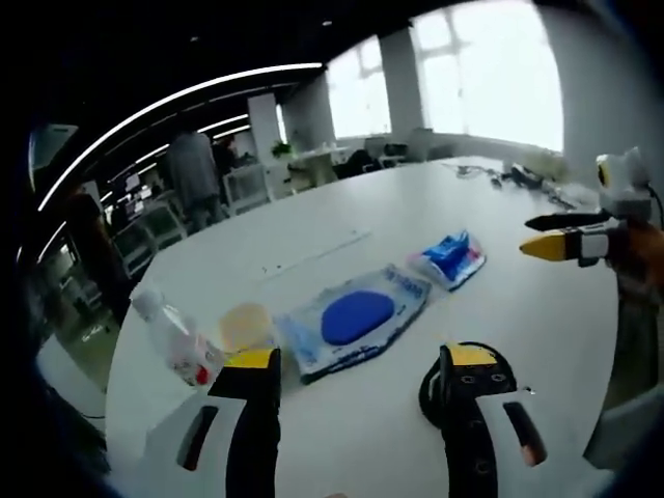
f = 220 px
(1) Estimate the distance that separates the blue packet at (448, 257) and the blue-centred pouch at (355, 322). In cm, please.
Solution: Around 19.4 centimeters.
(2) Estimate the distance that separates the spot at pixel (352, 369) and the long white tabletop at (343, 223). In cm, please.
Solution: Around 42.4 centimeters.
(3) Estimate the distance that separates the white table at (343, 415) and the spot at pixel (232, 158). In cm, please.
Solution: Around 241.2 centimeters.
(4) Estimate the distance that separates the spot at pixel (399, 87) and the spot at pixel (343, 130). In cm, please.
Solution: Around 166.4 centimeters.
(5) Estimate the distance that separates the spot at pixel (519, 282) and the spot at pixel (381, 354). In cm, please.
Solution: Around 27.0 centimeters.
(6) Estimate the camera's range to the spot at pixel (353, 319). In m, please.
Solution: The depth is 0.289 meters.
